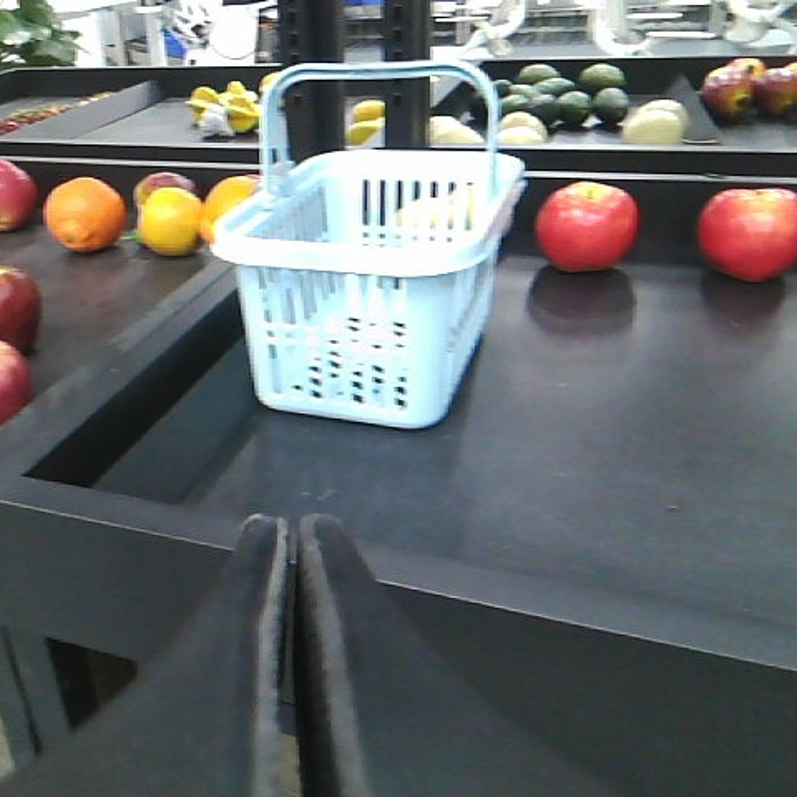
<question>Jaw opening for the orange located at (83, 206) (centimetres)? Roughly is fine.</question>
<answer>The orange located at (83, 206): about 10 centimetres.</answer>
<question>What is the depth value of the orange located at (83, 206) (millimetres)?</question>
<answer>Roughly 1014 millimetres from the viewpoint.</answer>
